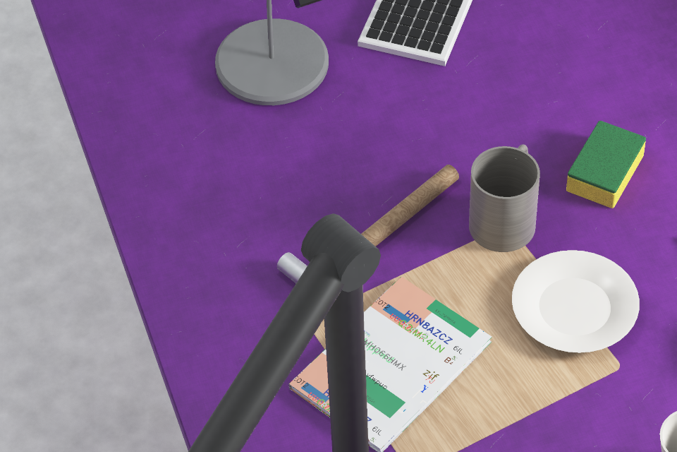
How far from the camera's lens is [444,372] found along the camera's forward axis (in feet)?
8.46

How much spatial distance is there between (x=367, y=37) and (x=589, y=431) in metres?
0.71

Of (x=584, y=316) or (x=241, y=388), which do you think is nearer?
(x=241, y=388)

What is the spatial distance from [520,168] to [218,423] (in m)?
0.92

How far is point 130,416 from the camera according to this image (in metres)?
3.57

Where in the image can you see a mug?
(503,198)

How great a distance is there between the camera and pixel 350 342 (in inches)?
82.02

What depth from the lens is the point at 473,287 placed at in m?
2.67

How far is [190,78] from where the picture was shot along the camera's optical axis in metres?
2.92

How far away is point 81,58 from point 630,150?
0.79 meters

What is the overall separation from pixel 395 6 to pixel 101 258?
103.2cm

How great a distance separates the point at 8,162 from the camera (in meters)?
3.93

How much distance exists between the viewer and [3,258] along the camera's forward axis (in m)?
3.79

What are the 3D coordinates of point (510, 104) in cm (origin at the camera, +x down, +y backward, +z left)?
(-16.8, -287.2, -23.9)

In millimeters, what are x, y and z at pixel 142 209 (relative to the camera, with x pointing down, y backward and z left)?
(-22, -2770, 263)

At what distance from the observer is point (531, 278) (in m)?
2.67

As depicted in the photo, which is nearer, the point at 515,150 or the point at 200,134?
the point at 515,150

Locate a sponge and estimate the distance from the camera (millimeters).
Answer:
[606, 164], 2751 millimeters
